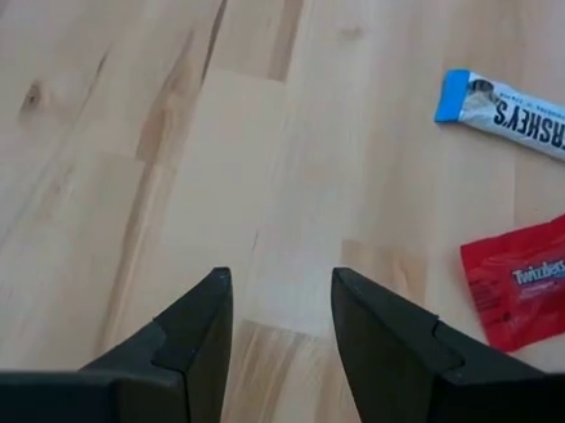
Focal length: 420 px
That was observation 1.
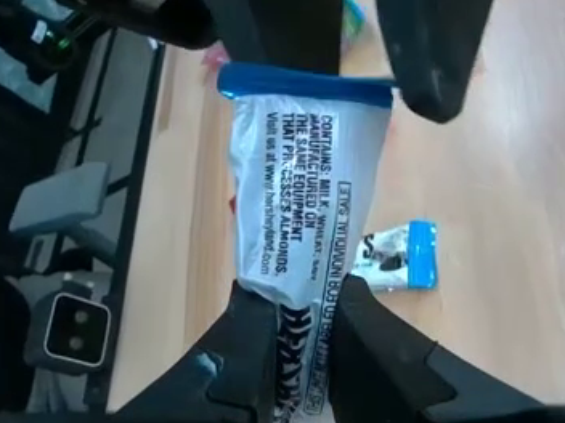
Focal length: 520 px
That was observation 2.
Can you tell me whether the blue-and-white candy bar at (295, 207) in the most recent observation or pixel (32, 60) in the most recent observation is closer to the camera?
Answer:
The blue-and-white candy bar at (295, 207) in the most recent observation.
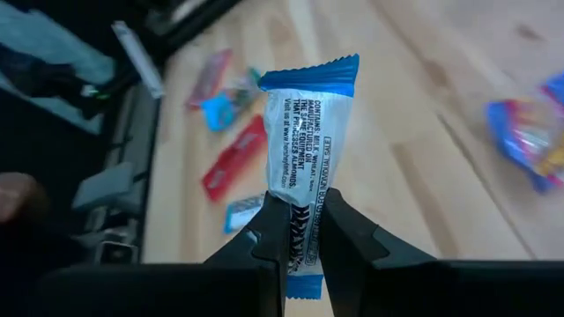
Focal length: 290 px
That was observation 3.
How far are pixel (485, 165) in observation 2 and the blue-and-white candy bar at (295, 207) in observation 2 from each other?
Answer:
19.0cm.
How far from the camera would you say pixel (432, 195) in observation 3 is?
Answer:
20.7cm.
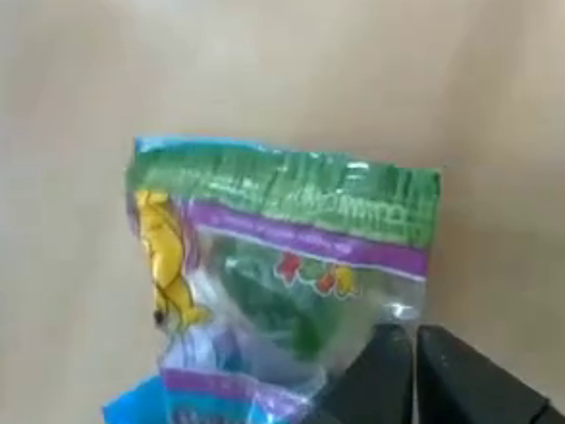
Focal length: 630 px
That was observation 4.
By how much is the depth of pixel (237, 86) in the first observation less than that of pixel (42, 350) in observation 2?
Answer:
9.1cm.
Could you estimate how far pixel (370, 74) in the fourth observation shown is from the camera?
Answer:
12.0cm.
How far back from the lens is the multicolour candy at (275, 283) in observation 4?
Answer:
11.9cm.
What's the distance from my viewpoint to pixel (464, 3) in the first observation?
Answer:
26.6cm.
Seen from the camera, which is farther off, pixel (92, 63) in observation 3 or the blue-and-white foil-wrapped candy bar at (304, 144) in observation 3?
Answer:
Pixel (92, 63) in observation 3.
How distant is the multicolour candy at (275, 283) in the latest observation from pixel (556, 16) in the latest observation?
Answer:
7.0cm.
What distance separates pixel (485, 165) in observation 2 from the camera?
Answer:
25.0cm.
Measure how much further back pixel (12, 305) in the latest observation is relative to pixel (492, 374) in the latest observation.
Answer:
8.3cm.
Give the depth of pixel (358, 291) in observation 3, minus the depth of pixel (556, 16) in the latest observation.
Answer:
-4.0cm.
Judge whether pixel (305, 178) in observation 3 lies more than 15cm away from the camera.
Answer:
Nope.
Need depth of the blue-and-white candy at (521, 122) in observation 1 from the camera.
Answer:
23.2cm.
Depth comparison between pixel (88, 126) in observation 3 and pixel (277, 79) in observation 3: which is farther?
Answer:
Pixel (88, 126) in observation 3.
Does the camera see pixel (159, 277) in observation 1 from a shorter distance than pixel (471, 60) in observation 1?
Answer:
Yep.
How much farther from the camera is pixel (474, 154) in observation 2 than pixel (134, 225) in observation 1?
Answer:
6.3cm.
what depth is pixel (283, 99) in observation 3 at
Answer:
8.3cm.
